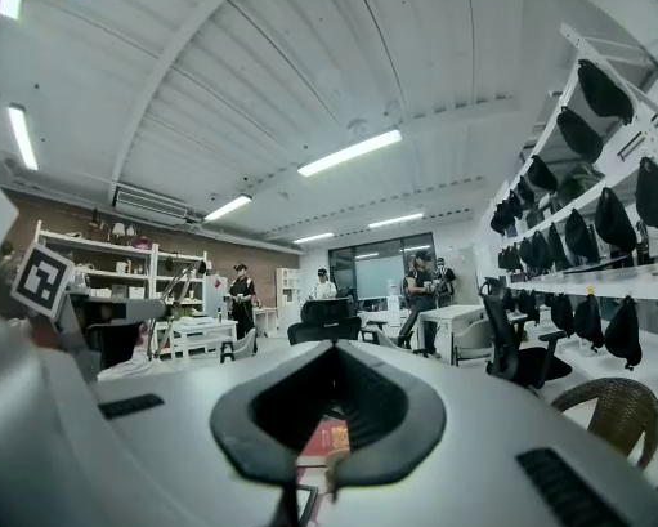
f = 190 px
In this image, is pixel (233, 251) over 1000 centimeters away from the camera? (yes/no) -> No
